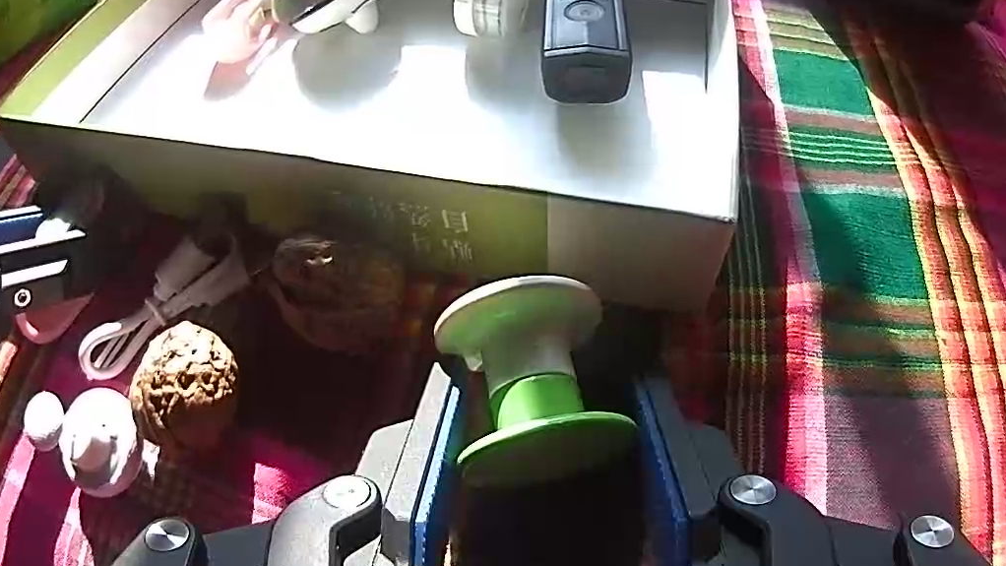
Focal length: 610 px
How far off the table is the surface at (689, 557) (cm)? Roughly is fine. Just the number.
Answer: 4
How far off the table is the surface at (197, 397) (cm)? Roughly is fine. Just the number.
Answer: 2
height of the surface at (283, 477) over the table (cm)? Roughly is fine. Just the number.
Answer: 0
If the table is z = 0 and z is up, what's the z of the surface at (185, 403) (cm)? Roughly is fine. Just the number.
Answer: 2
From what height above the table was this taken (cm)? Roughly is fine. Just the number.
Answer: 12
